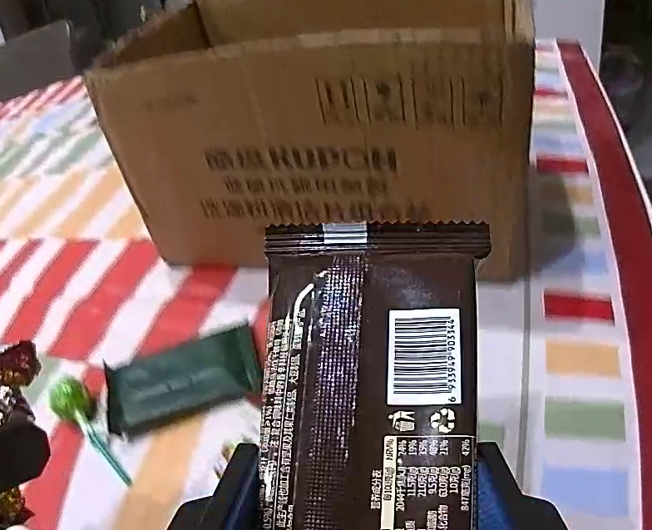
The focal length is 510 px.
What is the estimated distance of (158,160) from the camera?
273mm

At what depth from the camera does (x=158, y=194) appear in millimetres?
292

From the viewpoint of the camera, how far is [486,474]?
96 mm

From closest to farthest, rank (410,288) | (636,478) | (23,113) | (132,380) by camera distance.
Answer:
(410,288) < (636,478) < (132,380) < (23,113)

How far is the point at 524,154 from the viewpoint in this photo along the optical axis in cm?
21.7

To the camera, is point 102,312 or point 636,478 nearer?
point 636,478

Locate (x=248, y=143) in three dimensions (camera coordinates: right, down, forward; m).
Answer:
(-0.039, -0.061, 0.250)

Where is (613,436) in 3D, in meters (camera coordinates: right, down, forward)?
(0.131, 0.076, 0.198)

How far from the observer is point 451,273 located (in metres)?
0.12

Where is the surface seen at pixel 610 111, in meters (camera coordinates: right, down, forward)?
(0.263, -0.152, 0.416)

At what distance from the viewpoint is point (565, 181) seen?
1.118 ft

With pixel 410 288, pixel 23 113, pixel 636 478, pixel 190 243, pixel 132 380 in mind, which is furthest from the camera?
pixel 23 113

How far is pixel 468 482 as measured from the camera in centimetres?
9.6

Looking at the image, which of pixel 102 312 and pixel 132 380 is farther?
pixel 102 312

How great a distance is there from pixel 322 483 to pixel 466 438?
0.03 m

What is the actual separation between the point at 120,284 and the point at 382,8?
0.850 feet

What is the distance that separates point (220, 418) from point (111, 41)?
191.6 centimetres

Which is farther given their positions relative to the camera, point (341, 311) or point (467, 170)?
point (467, 170)

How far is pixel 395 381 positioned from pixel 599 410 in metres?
0.16

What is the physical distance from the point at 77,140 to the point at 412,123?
50.1 cm

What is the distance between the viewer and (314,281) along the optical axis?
0.13 metres

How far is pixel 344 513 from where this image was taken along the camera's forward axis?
97 millimetres

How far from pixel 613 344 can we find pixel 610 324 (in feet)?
0.05
